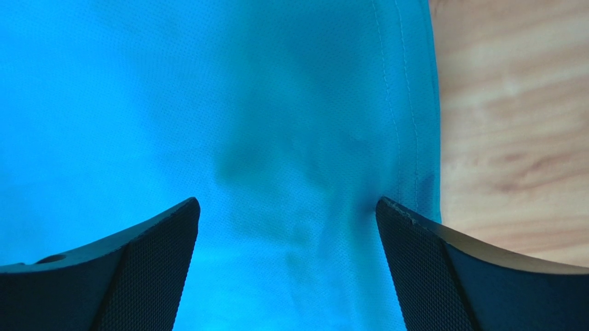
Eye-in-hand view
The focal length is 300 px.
Prompt: How far does the stitched hem located at x=407, y=104 sit to either side of the jaws, in cm? Tell me briefly.
Response: Roughly 5.2 centimeters to the right.

Prompt: How far does the hand need to go straight ahead to be even with the stitched hem located at x=407, y=104, in cm? Tell me briefly.
Response: It's 2.1 centimeters.

